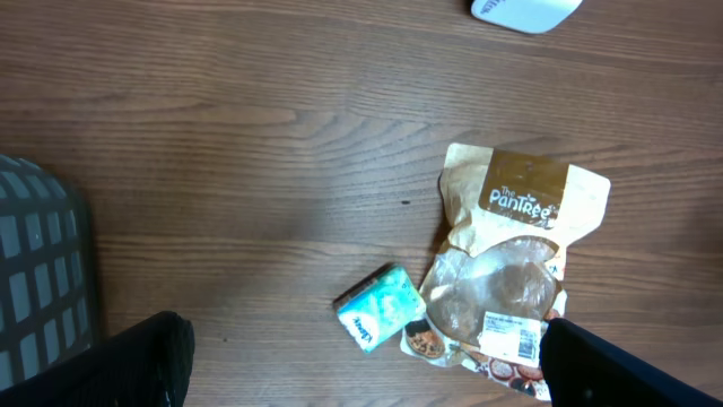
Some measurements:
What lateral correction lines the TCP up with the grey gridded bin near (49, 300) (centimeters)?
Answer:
20.1 centimeters left.
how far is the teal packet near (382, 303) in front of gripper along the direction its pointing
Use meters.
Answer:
0.196 meters.
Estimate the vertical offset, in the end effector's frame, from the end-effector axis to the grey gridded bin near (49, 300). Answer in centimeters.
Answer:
8.5 centimeters down.
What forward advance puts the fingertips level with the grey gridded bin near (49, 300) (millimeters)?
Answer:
110 millimeters.
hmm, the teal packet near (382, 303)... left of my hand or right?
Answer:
Right.
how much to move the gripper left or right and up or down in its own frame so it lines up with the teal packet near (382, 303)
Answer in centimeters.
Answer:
1.7 centimeters right / 16.1 centimeters down.
